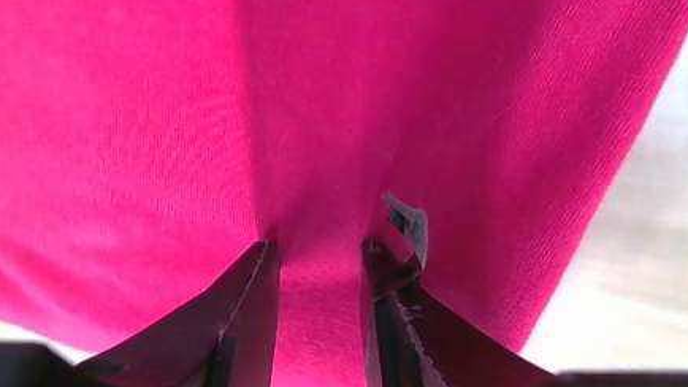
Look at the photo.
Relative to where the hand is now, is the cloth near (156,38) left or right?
left

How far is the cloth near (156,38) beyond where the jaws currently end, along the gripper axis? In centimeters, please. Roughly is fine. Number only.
2

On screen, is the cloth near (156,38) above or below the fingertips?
above

